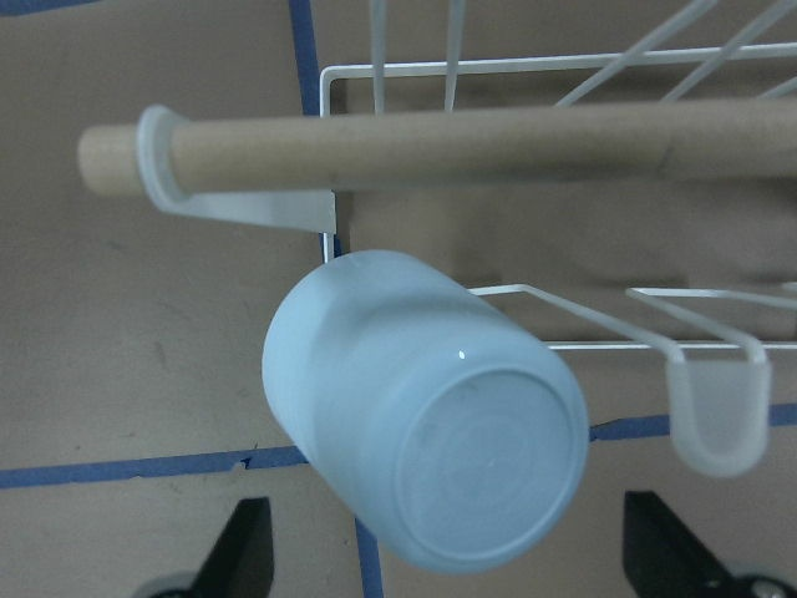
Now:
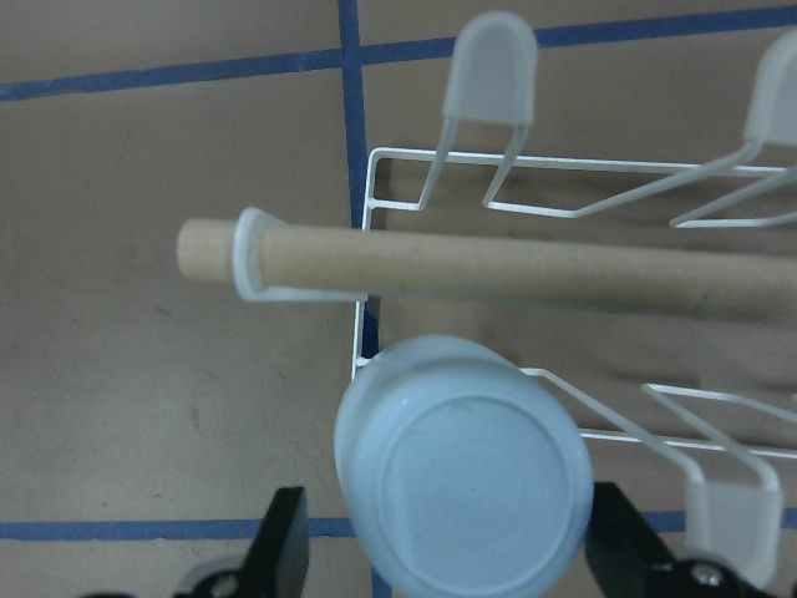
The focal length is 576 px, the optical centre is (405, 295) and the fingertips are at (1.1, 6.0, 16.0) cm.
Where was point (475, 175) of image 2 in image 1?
[435, 87]
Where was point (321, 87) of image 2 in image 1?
[264, 4]
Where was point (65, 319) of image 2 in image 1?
[17, 261]
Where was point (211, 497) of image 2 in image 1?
[184, 433]
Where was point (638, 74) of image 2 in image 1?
out of view
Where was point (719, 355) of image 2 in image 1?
[707, 251]
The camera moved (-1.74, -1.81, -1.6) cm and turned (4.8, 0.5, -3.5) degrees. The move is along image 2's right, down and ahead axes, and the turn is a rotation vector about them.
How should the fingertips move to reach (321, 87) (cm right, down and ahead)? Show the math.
Match in image 1: (264, 4)
Lens distortion: small
Without the rotation = (264, 4) rotated by (-4.8, -0.5, 3.5) degrees = (280, 54)
Parallax in x = 280 − 321 = -41 px
Pixels from centre = 280 − 405 = -125 px
Depth = (focal length × move right − pixels from centre × move ahead) ÷ parallax = (576 × (-1.74) − (-125) × (-1.6)) ÷ (-41) = (-1002.24 − 200) ÷ (-41) = -1202.24 ÷ (-41) = 29.3 cm
Right of the camera = (x − centre x) × depth ÷ focal length = (321 − 405) × 29.3 ÷ 576 = -4.3 cm
Down from the camera = (y − centre y) × depth ÷ focal length = (87 − 295) × 29.3 ÷ 576 = -10.6 cm
Offset = (right, down, depth) − fingertips = (-4.3, -10.6, 29.3) − (1.1, 6.0, 16.0) = (-5.4, -16.6, 13.3) cm
Between the fingers? no
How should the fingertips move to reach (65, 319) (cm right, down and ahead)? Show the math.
Match in image 1: (17, 261)
Lens distortion: small
Without the rotation = (17, 261) rotated by (-4.8, -0.5, 3.5) degrees = (12, 285)
Parallax in x = 12 − 65 = -53 px
Pixels from centre = 12 − 405 = -393 px
Depth = (focal length × move right − pixels from centre × move ahead) ÷ parallax = (576 × (-1.74) − (-393) × (-1.6)) ÷ (-53) = (-1002.24 − 628.8) ÷ (-53) = -1631.04 ÷ (-53) = 30.8 cm
Right of the camera = (x − centre x) × depth ÷ focal length = (65 − 405) × 30.8 ÷ 576 = -18.2 cm
Down from the camera = (y − centre y) × depth ÷ focal length = (319 − 295) × 30.8 ÷ 576 = 1.3 cm
Offset = (right, down, depth) − fingertips = (-18.2, 1.3, 30.8) − (1.1, 6.0, 16.0) = (-19.3, -4.7, 14.8) cm
Between the fingers? no
